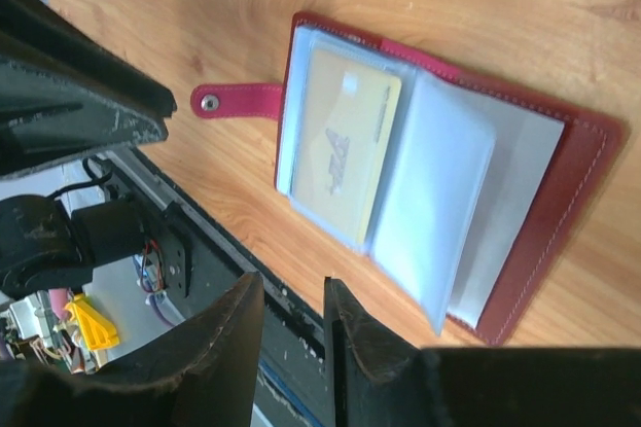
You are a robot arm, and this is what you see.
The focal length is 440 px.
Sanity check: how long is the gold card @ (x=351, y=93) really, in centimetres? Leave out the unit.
8.4
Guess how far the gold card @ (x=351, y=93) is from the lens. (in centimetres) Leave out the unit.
20.1
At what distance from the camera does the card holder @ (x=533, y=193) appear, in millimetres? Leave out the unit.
157
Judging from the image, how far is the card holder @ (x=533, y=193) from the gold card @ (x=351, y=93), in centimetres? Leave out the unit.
9.0
